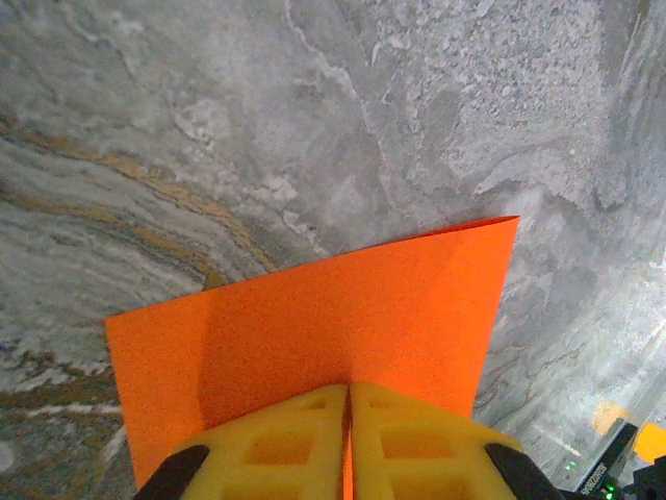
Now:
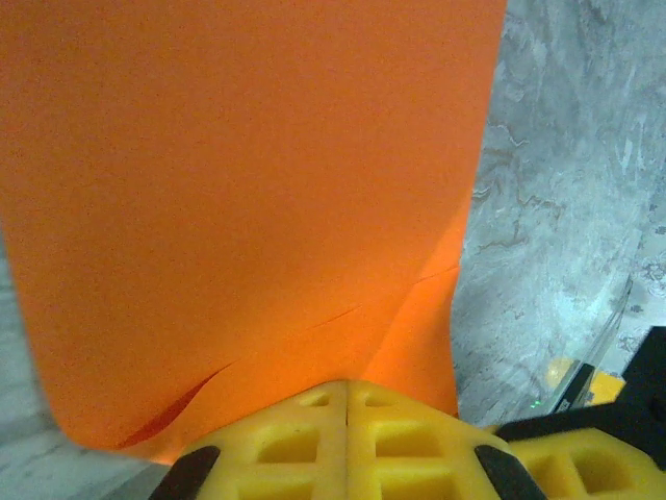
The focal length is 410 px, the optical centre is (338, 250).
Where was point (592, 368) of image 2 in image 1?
[635, 428]
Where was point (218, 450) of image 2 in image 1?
on the gripper
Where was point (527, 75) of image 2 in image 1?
[531, 302]
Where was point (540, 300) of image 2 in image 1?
[560, 417]
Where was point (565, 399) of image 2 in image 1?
[602, 463]
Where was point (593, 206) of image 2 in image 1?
[624, 318]
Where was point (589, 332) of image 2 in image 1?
[630, 401]
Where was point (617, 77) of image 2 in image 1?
[645, 221]
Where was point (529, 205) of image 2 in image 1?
[540, 371]
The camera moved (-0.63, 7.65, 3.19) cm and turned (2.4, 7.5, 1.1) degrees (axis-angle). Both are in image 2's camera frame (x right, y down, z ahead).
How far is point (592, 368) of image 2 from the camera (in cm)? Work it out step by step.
Same point in image 1: (635, 428)
Lens distortion: small
With the camera's turn undone = (635, 428) rotated by (-2.4, -7.5, -1.1) degrees = (567, 428)
Shift in y = 428 − 368 = 60 px
Pixels from centre = 428 − 250 = 178 px
Depth = (focal length × move down − pixels from centre × move ahead) ÷ shift = (410 × 7.65 − 178 × 3.19) ÷ 60 = (3136.5 − 567.82) ÷ 60 = 2568.68 ÷ 60 = 42.8 cm
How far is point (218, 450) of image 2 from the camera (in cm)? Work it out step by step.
Same point in image 1: it moves with the camera, so can't triangulate
Estimated depth ≈ 6.2 cm
